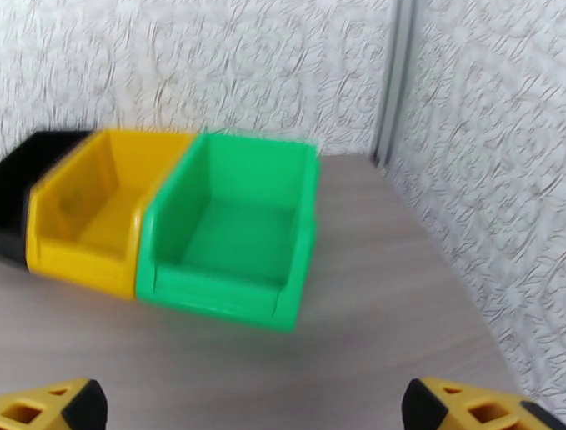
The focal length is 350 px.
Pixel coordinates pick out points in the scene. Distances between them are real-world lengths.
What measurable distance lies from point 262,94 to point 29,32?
0.334m

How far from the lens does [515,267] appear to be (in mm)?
307

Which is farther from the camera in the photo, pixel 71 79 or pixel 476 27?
pixel 71 79

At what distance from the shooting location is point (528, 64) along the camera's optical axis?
24.9 cm

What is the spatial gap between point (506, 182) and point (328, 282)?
0.221 meters

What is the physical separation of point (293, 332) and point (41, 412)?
0.219 meters

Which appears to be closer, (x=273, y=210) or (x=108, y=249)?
(x=108, y=249)

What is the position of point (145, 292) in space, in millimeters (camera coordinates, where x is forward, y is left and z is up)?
(238, 99, -55)

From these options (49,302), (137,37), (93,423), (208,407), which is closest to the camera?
(93,423)

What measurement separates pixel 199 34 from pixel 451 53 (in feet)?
1.017

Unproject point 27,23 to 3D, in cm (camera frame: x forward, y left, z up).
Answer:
(29.3, 31.5, 25.0)

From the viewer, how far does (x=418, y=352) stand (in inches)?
9.93

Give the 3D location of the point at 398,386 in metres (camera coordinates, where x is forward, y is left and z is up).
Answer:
(0.227, -0.088, -0.125)

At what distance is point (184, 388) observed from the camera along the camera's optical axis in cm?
21.6

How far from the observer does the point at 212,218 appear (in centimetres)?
36.0

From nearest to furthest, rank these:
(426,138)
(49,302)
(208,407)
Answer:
(208,407), (49,302), (426,138)

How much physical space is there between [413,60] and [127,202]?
418 mm

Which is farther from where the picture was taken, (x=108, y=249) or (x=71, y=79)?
(x=71, y=79)

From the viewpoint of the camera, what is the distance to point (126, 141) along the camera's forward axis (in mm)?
358

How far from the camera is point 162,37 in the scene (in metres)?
0.370

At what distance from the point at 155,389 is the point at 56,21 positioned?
16.68 inches

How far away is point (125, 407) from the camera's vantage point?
0.197m

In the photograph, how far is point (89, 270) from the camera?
0.243 m
